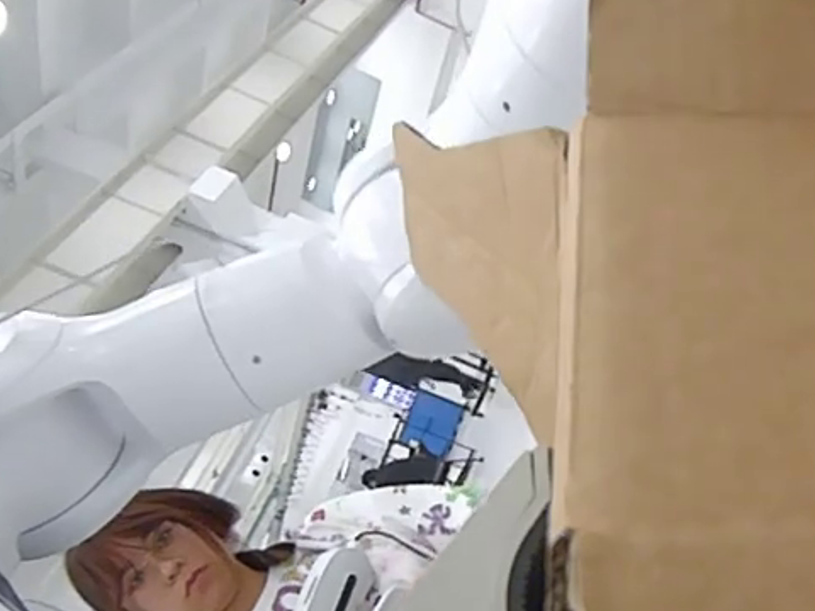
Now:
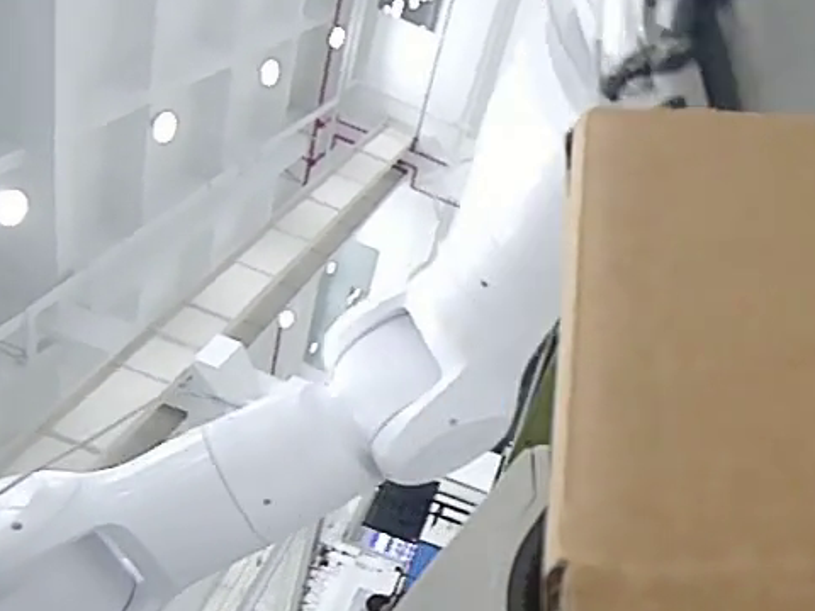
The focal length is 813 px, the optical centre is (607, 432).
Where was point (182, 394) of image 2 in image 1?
[177, 228]
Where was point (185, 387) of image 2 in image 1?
[180, 221]
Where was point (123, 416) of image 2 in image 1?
[117, 251]
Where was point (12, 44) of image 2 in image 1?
out of view
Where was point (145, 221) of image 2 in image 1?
[133, 38]
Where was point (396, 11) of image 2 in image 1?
out of view
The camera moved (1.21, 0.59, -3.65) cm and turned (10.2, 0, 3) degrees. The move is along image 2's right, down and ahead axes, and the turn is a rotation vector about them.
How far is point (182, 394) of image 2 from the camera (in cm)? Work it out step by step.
In image 1: (177, 228)
Lens distortion: small
Without the rotation = (177, 228) rotated by (-10.2, 0, -3) degrees = (182, 399)
Disparity in y = 399 - 394 = 5 px, too small to triangulate
Depth ≈ 557.5 cm
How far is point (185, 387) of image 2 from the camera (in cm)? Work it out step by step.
In image 1: (180, 221)
Lens distortion: small
Without the rotation = (180, 221) rotated by (-10.2, 0, -3) degrees = (185, 392)
Disparity in y = 392 - 387 = 5 px, too small to triangulate
Depth ≈ 561.8 cm
